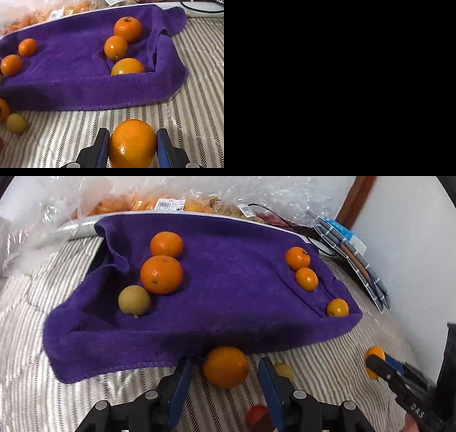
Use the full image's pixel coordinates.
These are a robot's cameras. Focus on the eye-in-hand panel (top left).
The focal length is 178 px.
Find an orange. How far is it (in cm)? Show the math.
Position in the image: (132, 148)
Opposite edges: (109, 144), (154, 156)
Size in the image = √((154 − 109)² + (156 − 144)²) = 47 px
True size ≈ 2.8 cm
Depth = focal length × true size ÷ size in the image = 178 × 2.8 ÷ 47 = 10.6 cm
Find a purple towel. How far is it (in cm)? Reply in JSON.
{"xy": [72, 71], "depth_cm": 23.7}
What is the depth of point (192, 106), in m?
0.169
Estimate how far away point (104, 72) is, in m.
0.215
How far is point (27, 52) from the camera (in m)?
0.289
